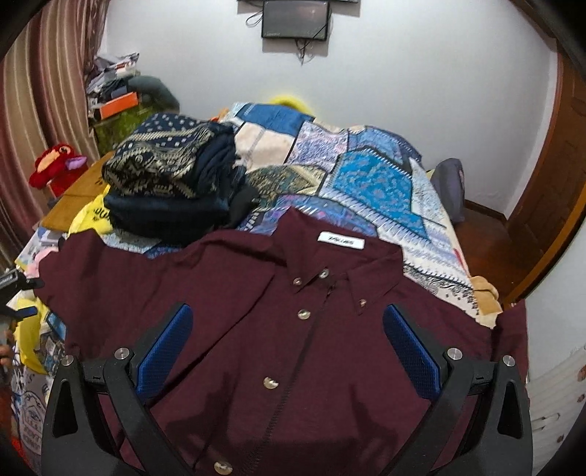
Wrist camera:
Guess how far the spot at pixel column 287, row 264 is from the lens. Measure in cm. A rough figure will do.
approximately 28 centimeters
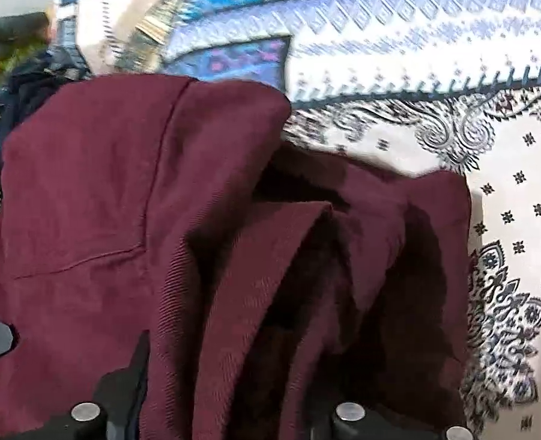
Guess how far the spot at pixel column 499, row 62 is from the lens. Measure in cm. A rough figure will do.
approximately 17 centimeters
